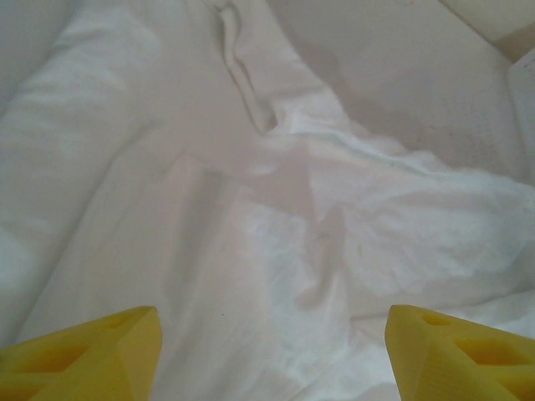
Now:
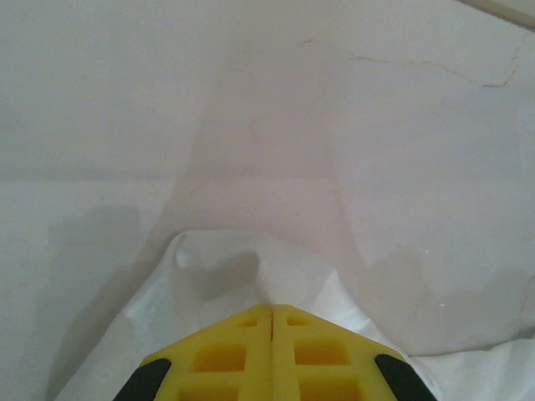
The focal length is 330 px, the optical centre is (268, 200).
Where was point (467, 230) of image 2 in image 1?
[376, 66]
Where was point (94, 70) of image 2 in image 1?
out of view
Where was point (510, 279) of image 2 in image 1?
[409, 116]
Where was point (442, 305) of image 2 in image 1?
[356, 97]
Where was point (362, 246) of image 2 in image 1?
[298, 27]
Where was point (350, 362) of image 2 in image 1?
on the gripper
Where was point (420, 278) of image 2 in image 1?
[339, 71]
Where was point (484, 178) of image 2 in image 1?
[389, 46]
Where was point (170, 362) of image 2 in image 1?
on the gripper
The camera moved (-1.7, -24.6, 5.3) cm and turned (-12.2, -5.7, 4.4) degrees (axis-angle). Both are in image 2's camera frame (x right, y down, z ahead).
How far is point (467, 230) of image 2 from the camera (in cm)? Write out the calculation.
Match in image 1: (376, 66)
Lens distortion: small
Corrected for the turn = (376, 66) rotated by (12.2, 5.7, -4.4) degrees = (415, -44)
Shift in y = -44 - 230 = -274 px
Pixels from centre = -44 - 200 = -244 px
Depth = (focal length * move down - pixels from centre * move ahead) / shift = (330 * (-24.6) - (-244) * 5.3) / (-274) = (-8118 - (-1293.2)) / (-274) = -6824.8 / (-274) = 24.9 cm
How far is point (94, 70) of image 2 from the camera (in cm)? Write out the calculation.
Match in image 1: out of view, so can't triangulate
Estimated depth ~ 14.0 cm
